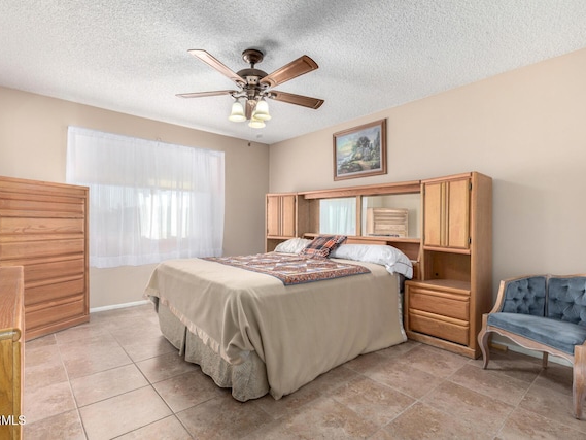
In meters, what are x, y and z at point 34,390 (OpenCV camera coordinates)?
(-1.97, 1.29, 2.21)

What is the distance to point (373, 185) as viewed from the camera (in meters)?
4.15

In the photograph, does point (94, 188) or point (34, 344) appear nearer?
point (34, 344)

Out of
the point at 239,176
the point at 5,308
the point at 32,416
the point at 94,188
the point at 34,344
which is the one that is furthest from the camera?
the point at 239,176

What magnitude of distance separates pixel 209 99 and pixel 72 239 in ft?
7.88

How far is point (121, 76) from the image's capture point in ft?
10.5

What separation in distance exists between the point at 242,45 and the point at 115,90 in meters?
1.91

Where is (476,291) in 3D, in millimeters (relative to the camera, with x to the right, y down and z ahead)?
(1762, 685, 2975)

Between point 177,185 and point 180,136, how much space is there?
2.71 ft

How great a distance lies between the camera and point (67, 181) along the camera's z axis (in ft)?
12.6

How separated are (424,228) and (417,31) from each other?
6.34ft

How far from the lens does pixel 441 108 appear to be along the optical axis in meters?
3.68

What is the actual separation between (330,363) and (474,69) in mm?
3182

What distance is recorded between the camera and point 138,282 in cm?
448

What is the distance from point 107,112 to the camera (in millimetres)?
4172

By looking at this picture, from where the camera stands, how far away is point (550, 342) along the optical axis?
2.27 metres

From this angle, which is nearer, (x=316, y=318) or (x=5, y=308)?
(x=5, y=308)

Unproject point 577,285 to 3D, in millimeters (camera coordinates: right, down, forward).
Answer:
(2401, 558, 2644)

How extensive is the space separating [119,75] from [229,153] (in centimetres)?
246

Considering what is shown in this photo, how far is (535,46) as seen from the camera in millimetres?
2731

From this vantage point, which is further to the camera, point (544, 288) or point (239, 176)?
point (239, 176)

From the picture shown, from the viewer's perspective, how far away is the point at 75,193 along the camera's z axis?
3.56m

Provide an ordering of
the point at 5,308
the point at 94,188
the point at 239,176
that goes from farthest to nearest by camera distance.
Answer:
the point at 239,176 > the point at 94,188 > the point at 5,308
